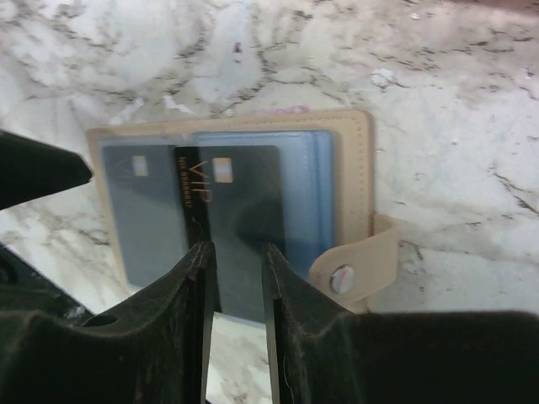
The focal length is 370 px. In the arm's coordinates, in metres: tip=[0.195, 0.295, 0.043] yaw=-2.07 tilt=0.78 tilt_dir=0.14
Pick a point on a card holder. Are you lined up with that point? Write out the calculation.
Card holder: pixel (354, 269)
Where the gripper would land if it went straight down: (257, 237)
Gap right in the picture ≈ 0.048 m
Gap up in the picture ≈ 0.002 m
Picture right, in the arm's axes = (cos(yaw), sin(yaw)) = (cos(-2.07), sin(-2.07)) = (-0.479, -0.878)
Picture up, in the arm's axes = (-sin(yaw), cos(yaw)) = (0.878, -0.479)
Move = gap right × picture right + gap up × picture up = 0.048 × (-0.479, -0.878) + 0.002 × (0.878, -0.479) = (-0.021, -0.043) m
New position = tip + move = (0.195, 0.295) + (-0.021, -0.043) = (0.174, 0.252) m
Length of the move = √((-0.021)² + (-0.043)²) = 0.048 m
Lined up (within 0.02 m)? 0.048 ≥ 0.02, so no
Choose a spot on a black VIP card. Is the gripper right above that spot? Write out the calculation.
Black VIP card: pixel (229, 187)
Where the gripper would land if it went straight down: (257, 237)
Gap right in the picture ≈ -0.013 m
Gap up in the picture ≈ 0.022 m
Picture right, in the arm's axes = (cos(yaw), sin(yaw)) = (cos(-2.07), sin(-2.07)) = (-0.479, -0.878)
Picture up, in the arm's axes = (-sin(yaw), cos(yaw)) = (0.878, -0.479)
Move = gap right × picture right + gap up × picture up = -0.013 × (-0.479, -0.878) + 0.022 × (0.878, -0.479) = (0.026, 0.001) m
New position = tip + move = (0.195, 0.295) + (0.026, 0.001) = (0.221, 0.296) m
Length of the move = √(0.026² + 0.001²) = 0.026 m
Lined up (within 0.02 m)? 0.026 ≥ 0.02, so no
